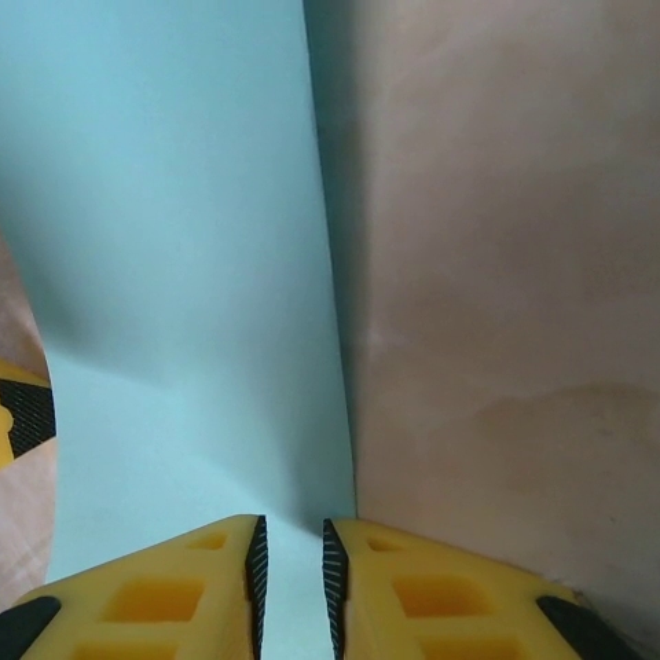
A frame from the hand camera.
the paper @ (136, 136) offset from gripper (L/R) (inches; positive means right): -1.1
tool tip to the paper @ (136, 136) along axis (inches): 1.2
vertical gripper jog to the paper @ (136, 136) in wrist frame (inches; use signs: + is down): -2.5
